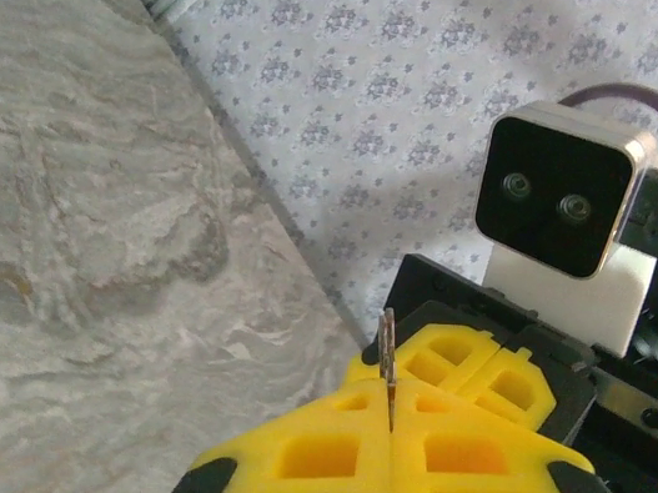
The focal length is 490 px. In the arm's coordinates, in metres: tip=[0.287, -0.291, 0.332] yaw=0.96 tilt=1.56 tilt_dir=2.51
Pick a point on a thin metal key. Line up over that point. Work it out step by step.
Thin metal key: at (386, 361)
Spot straight below the gripper: below the picture
Offset right in the picture ~ -0.008 m
Offset up in the picture ~ 0.002 m
Picture right, in the arm's axes = (cos(yaw), sin(yaw)) = (cos(0.96), sin(0.96)) = (0.574, 0.819)
Picture up, in the arm's axes = (-sin(yaw), cos(yaw)) = (-0.819, 0.574)
Move = offset right * picture right + offset up * picture up = -0.008 * (0.574, 0.819) + 0.002 * (-0.819, 0.574) = (-0.006, -0.005) m
New position = tip + move = (0.287, -0.291) + (-0.006, -0.005) = (0.281, -0.296) m
Distance to move = sqrt((-0.006)**2 + (-0.005)**2) = 0.008 m
Lined up before the move (within 0.02 m)? 0.008 < 0.02, so yes
